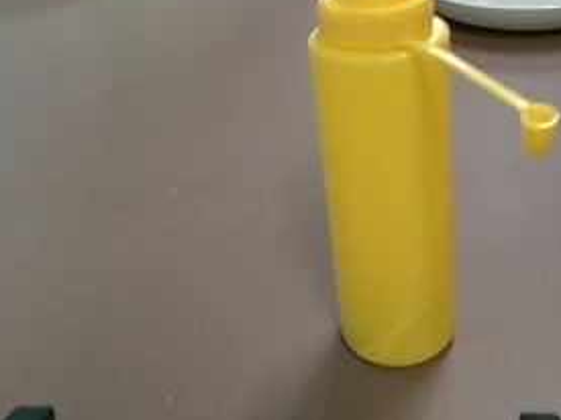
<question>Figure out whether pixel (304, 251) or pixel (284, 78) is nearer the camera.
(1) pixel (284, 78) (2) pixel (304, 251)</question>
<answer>(2)</answer>
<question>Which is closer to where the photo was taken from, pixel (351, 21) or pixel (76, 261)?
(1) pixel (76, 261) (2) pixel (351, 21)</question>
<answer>(2)</answer>
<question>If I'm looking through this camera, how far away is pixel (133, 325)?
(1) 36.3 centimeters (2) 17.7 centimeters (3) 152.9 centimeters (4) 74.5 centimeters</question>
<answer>(1)</answer>
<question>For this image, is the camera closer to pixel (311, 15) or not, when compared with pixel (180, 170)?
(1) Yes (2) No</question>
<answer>(2)</answer>
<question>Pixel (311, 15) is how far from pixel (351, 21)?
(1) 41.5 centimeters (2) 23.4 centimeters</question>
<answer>(1)</answer>
